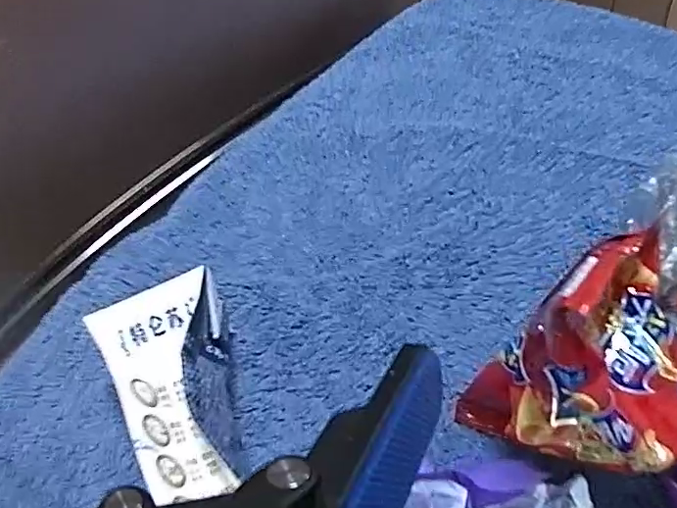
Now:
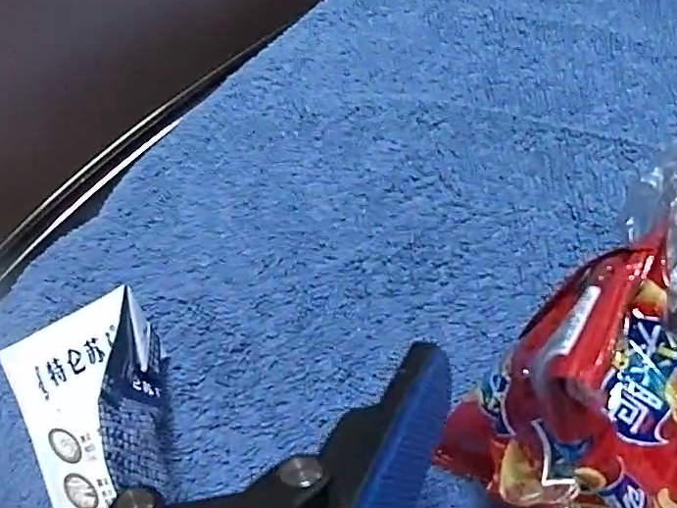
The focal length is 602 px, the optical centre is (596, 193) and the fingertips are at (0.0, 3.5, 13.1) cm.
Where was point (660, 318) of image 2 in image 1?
[652, 295]
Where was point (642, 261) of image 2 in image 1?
[633, 244]
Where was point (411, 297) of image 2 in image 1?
[446, 289]
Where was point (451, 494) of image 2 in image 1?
[475, 449]
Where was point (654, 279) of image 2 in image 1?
[647, 264]
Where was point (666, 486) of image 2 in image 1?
[652, 428]
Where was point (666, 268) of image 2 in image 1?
[658, 258]
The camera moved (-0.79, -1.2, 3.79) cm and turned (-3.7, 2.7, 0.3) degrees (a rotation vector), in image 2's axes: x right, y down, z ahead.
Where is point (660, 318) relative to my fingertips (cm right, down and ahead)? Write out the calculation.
Same point in image 1: (652, 295)
Lens distortion: small
Corrected for the turn = (652, 295) rotated by (3.7, -2.7, -0.3) degrees = (624, 255)
Parallax in y = 255 − 318 = -63 px
Pixels from centre = 255 − 193 = 62 px
Depth = (focal length × move down − pixels from centre × move ahead) / parallax = (602 × (-1.2) − 62 × 3.79) / (-63) = (-722.4 − 234.98) / (-63) = -957.38 / (-63) = 15.2 cm
Right of the camera = (x − centre x) × depth / focal length = (660 − 596) × 15.2 / 602 = 1.6 cm
Down from the camera = (y − centre y) × depth / focal length = (318 − 193) × 15.2 / 602 = 3.2 cm
From the fingertips = (right, down, depth) − fingertips = (1.6, 3.2, 15.2) − (0.0, 3.5, 13.1) = (1.6, -0.3, 2.1) cm
If I closed now, would that point be between the fingertips? no
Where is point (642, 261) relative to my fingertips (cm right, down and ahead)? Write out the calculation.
Same point in image 1: (633, 244)
Lens distortion: small
Corrected for the turn = (633, 244) rotated by (3.7, -2.7, -0.3) degrees = (605, 205)
Parallax in y = 205 − 261 = -56 px
Pixels from centre = 205 − 193 = 12 px
Depth = (focal length × move down − pixels from centre × move ahead) / parallax = (602 × (-1.2) − 12 × 3.79) / (-56) = (-722.4 − 45.48) / (-56) = -767.88 / (-56) = 13.7 cm
Right of the camera = (x − centre x) × depth / focal length = (642 − 596) × 13.7 / 602 = 1.0 cm
Down from the camera = (y − centre y) × depth / focal length = (261 − 193) × 13.7 / 602 = 1.5 cm
From the fingertips = (right, down, depth) − fingertips = (1.0, 1.5, 13.7) − (0.0, 3.5, 13.1) = (1.0, -2.0, 0.6) cm
If I closed now, would that point be between the fingertips? maybe
